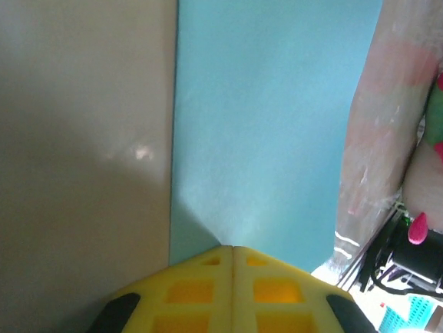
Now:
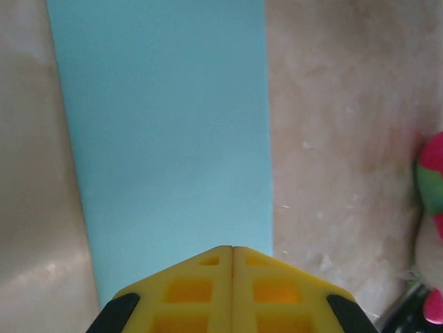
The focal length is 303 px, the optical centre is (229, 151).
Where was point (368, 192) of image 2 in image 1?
[403, 109]
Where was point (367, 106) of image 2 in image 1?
[433, 4]
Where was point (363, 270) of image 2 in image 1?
[377, 191]
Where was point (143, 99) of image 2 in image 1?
out of view
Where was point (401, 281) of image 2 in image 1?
[389, 205]
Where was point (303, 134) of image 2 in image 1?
[394, 13]
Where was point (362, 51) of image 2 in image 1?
out of view
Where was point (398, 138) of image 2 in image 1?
[432, 56]
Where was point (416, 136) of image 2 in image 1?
[439, 59]
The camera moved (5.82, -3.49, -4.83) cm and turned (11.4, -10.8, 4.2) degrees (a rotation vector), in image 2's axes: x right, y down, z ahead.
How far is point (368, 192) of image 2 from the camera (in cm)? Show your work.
Match in image 1: (403, 109)
Lens distortion: small
With the camera's turn undone = (403, 109) rotated by (-11.4, 10.8, -4.2) degrees = (484, 152)
Parallax in x = 484 - 368 = 116 px
Pixels from centre = 484 - 229 = 255 px
Depth = (focal length · move right - pixels from centre · move ahead) / parallax = (303 · 5.82 - 255 · (-4.83)) / 116 = (1763.46 - (-1231.65)) / 116 = 2995.11 / 116 = 25.8 cm
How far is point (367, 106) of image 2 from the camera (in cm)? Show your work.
Match in image 1: (433, 4)
Lens distortion: small
With the camera's turn undone = (433, 4) rotated by (-11.4, 10.8, -4.2) degrees = (495, 40)
Parallax in x = 495 - 367 = 128 px
Pixels from centre = 495 - 229 = 266 px
Depth = (focal length · move right - pixels from centre · move ahead) / parallax = (303 · 5.82 - 266 · (-4.83)) / 128 = (1763.46 - (-1284.78)) / 128 = 3048.24 / 128 = 23.8 cm
